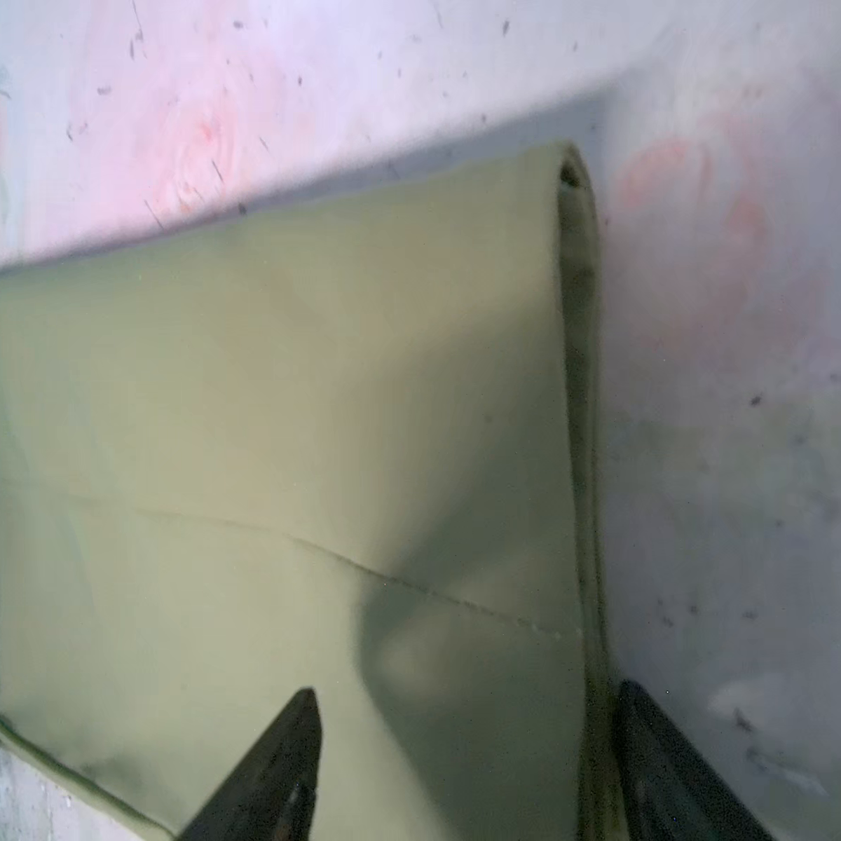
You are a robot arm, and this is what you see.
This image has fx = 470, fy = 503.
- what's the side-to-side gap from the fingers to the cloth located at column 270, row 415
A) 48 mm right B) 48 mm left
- B) 48 mm left
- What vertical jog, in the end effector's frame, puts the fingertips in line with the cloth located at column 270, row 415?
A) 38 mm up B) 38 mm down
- A) 38 mm up
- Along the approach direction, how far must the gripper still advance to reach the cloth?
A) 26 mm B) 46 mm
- B) 46 mm
